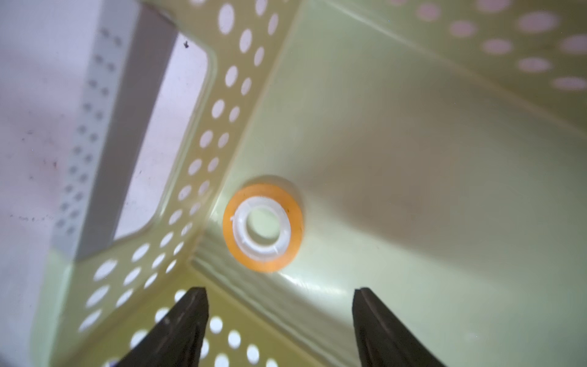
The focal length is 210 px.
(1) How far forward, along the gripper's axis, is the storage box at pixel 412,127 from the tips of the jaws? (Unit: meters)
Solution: 0.052
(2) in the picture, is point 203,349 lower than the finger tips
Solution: yes
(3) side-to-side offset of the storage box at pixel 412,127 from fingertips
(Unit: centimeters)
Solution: right by 6.9
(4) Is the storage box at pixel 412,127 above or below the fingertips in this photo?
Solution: above
